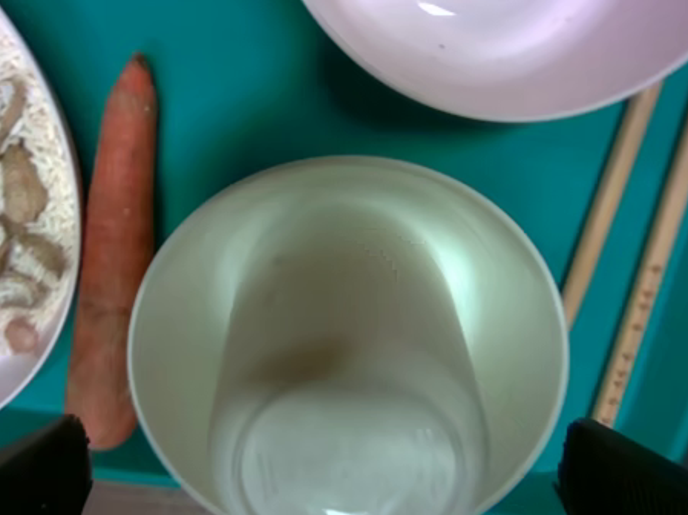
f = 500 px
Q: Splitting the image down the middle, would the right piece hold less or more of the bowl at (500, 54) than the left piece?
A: More
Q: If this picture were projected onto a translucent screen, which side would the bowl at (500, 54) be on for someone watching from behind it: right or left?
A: Left
